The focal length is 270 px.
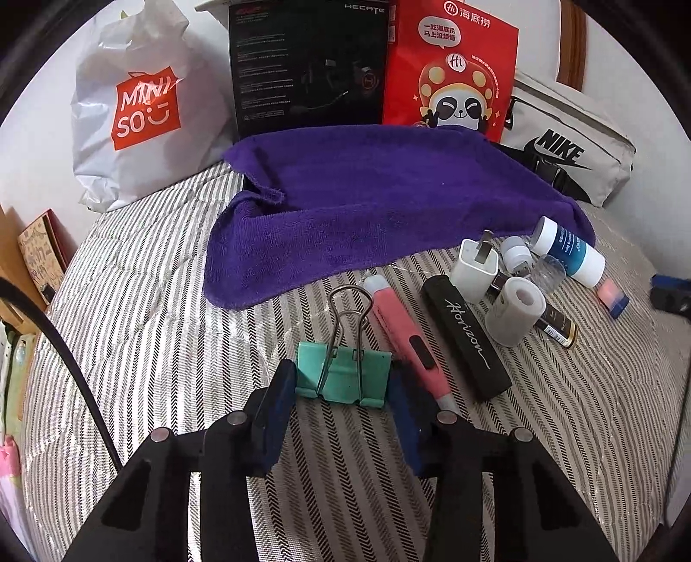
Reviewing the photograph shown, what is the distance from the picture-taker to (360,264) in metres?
0.166

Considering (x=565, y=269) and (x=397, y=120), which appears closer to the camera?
(x=565, y=269)

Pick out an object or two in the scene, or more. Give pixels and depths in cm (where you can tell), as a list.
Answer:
- striped bed cover (173, 329): 13.9 cm
- white plug (473, 268): 13.8 cm
- black box (307, 65)
- purple towel (380, 203)
- Miniso plastic bag (138, 108)
- teal binder clip (346, 372): 10.9 cm

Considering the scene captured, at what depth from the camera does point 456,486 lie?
0.155ft

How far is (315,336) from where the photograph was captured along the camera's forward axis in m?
0.140

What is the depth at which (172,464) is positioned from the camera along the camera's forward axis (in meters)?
0.053

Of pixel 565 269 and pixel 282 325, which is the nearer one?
pixel 282 325

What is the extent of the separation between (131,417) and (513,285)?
22.3cm

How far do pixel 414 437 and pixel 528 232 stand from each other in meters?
0.235

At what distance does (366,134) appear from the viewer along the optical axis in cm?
29.0

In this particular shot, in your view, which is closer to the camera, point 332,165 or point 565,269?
point 565,269

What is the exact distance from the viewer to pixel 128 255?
0.609ft

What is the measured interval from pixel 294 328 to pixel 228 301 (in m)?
0.043

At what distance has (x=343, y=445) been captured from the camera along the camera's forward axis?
0.339 feet

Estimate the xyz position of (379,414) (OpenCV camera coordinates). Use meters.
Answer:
(0.017, 0.052, 0.112)

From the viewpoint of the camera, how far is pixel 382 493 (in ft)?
0.289

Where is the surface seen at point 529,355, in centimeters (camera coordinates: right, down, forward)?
(11.4, 3.3, 12.9)

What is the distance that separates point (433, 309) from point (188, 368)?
14.2 cm
